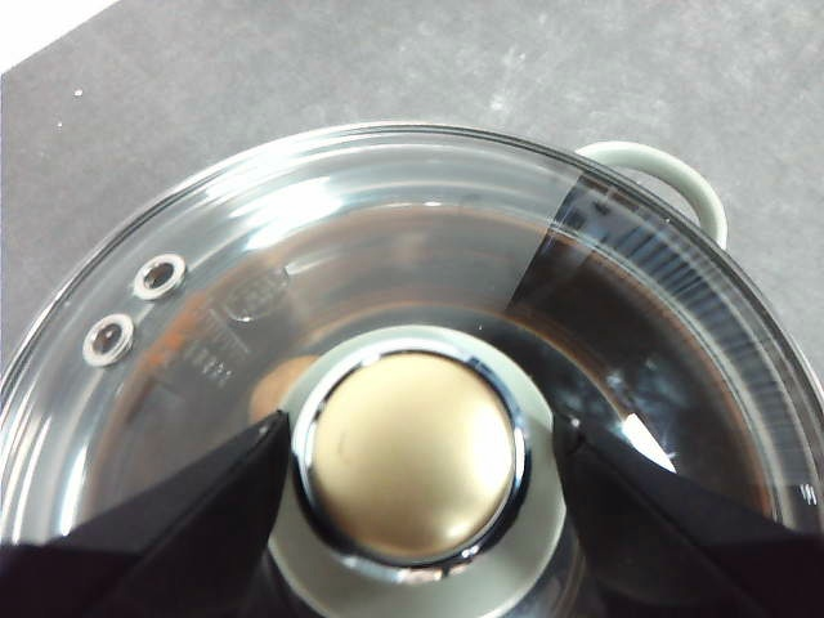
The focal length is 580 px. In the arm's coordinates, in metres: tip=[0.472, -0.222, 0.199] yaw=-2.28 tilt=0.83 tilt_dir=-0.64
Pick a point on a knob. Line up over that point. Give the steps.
Knob: pixel (410, 456)
Going straight down, the gripper lands at: (421, 428)
Error right in the picture ~ -0.002 m
Error up in the picture ~ -0.008 m
Picture right, in the arm's axes = (cos(yaw), sin(yaw)) = (cos(-2.28), sin(-2.28)) = (-0.651, -0.759)
Picture up, in the arm's axes = (-sin(yaw), cos(yaw)) = (0.759, -0.651)
Move = error right * picture right + error up * picture up = -0.002 * (-0.651, -0.759) + (-0.008) * (0.759, -0.651) = (-0.005, 0.007) m
New position = tip + move = (0.472, -0.222) + (-0.005, 0.007) = (0.467, -0.215) m
Length of the move = sqrt((-0.005)**2 + 0.007**2) = 0.009 m
Lined up before moving (within 0.02 m)? 0.009 < 0.02, so yes
